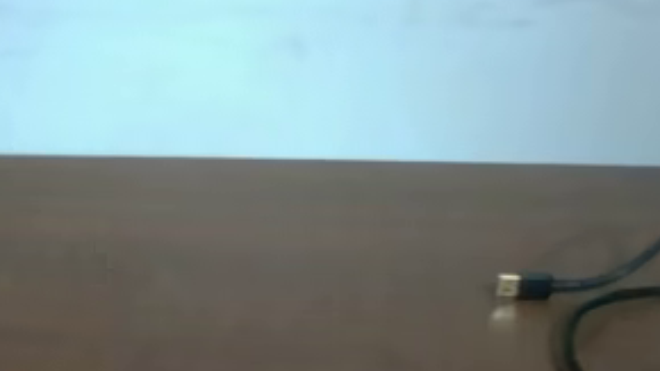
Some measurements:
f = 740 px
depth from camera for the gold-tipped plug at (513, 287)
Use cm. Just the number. 44.7
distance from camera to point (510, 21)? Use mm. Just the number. 581
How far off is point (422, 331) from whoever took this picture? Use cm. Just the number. 41.5
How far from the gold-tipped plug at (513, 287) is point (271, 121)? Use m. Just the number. 0.264
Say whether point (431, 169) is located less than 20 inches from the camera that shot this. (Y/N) N
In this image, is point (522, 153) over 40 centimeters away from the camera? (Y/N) Y
